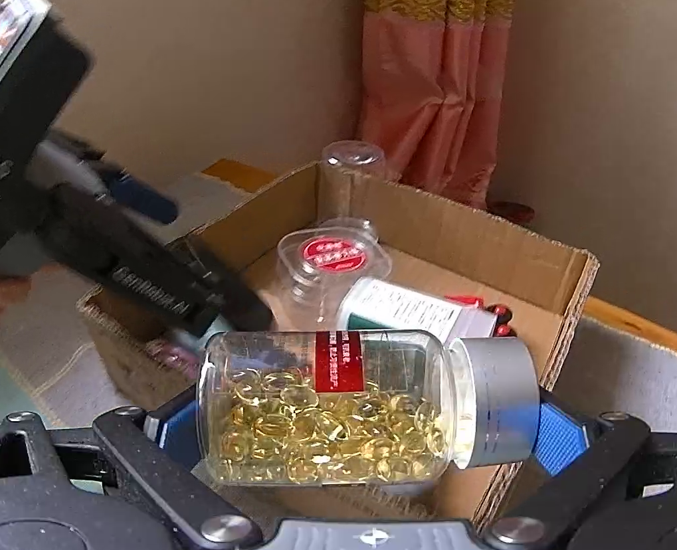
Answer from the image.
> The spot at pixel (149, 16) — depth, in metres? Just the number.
0.459
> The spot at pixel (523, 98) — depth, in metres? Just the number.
0.948
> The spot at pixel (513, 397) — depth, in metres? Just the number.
0.113
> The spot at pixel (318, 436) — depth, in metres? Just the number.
0.113
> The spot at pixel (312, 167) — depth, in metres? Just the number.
0.420
